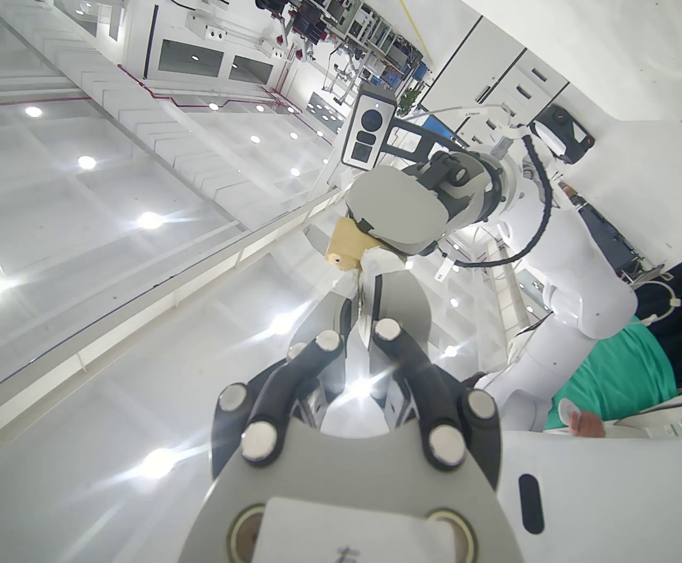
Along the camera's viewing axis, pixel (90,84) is 116.5 inches out.
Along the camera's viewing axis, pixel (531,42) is 15.5 inches out.
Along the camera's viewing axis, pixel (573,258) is 13.7 inches out.
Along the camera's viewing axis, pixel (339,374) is 3.4 inches out.
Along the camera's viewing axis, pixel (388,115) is 8.7 inches out.
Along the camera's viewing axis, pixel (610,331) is 15.3 inches out.
